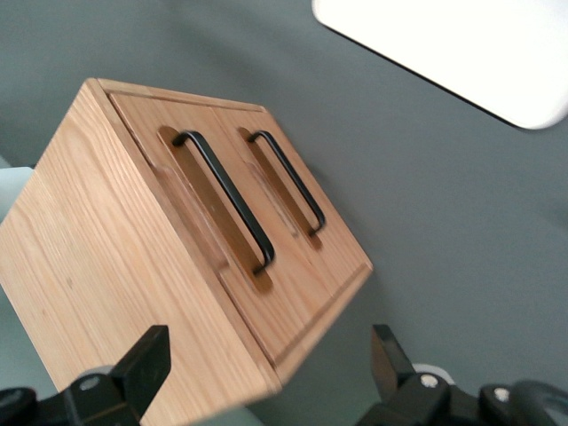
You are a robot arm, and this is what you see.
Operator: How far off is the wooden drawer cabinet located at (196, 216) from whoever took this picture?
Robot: It's about 31.3 cm away.
